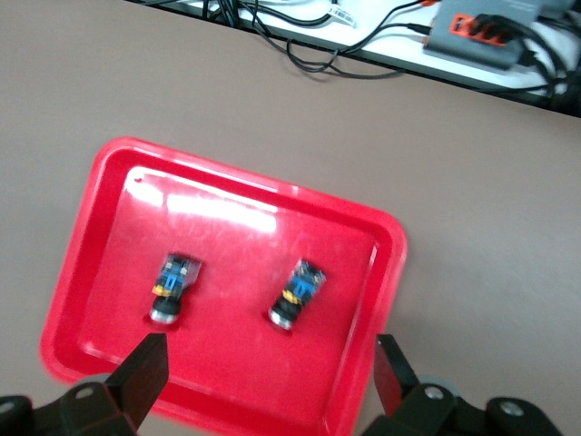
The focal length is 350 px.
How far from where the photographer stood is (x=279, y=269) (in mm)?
380

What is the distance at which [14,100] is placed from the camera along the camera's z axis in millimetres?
394

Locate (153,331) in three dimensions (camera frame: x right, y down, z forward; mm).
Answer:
(-154, 121, 387)

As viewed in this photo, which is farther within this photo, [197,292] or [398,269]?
[197,292]

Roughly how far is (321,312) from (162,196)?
215 mm

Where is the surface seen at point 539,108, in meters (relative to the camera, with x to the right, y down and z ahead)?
(0.262, -0.120, 0.370)

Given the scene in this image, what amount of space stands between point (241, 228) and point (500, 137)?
29.4cm

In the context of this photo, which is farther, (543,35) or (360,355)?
(543,35)

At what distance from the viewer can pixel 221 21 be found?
0.401 meters

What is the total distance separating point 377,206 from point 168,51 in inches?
11.31

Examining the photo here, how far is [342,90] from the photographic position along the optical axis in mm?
380

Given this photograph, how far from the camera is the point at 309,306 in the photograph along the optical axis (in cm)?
37.8

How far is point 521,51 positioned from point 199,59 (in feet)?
1.119

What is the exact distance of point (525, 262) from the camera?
36.9cm

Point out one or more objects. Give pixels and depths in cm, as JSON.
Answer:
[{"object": "red tray", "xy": [92, 236], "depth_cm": 37.2}]

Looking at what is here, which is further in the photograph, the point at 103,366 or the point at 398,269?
the point at 103,366

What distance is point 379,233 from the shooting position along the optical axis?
361 millimetres

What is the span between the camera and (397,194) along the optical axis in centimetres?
37.6
